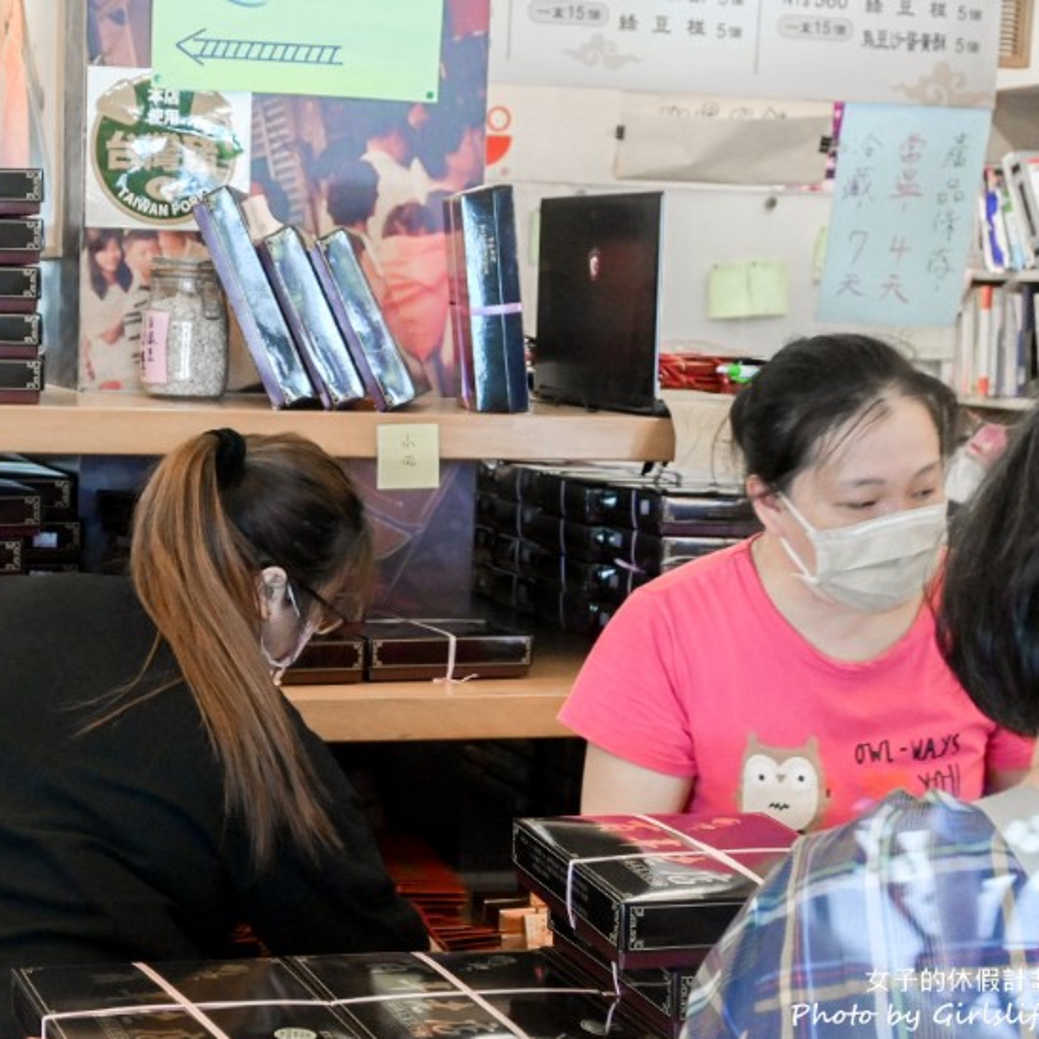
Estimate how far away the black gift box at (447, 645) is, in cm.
292.6
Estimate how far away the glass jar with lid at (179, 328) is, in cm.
296.5
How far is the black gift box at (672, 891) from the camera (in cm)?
164.3
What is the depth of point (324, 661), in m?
2.836
